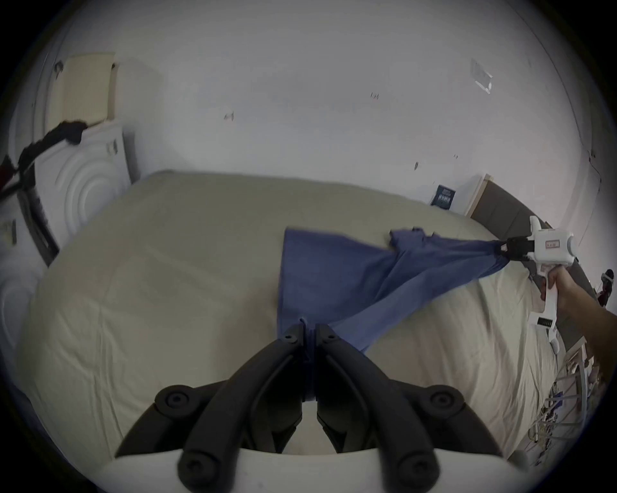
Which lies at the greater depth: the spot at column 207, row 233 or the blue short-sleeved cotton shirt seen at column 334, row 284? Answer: spot at column 207, row 233
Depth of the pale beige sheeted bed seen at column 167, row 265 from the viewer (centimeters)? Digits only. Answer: 27.4
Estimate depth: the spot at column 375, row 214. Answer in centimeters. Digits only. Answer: 58.7
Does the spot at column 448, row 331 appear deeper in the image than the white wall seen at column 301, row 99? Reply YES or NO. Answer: NO
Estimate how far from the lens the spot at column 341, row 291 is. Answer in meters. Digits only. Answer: 0.283
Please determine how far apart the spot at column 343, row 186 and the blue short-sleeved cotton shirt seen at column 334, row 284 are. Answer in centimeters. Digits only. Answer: 58.1
